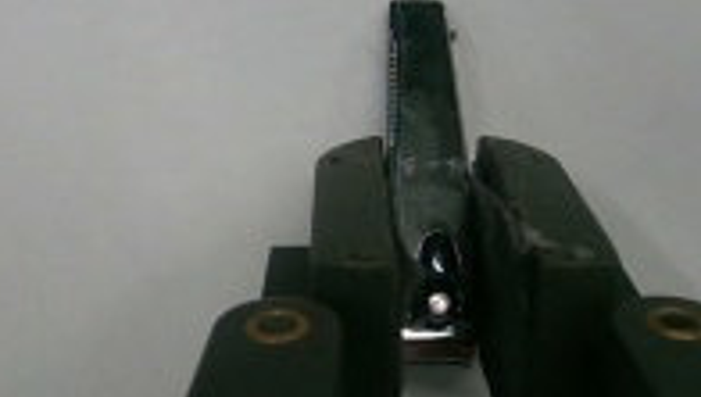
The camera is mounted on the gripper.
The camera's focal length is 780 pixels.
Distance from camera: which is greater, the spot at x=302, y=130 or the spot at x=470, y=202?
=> The spot at x=302, y=130
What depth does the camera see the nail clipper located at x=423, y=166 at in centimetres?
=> 9.5 centimetres
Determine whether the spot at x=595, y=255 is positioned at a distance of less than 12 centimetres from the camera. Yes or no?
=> Yes
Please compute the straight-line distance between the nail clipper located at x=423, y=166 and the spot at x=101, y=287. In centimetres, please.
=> 4.8 centimetres
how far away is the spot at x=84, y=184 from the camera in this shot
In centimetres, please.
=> 11.4 centimetres
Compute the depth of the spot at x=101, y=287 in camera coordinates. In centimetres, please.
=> 10.8 centimetres
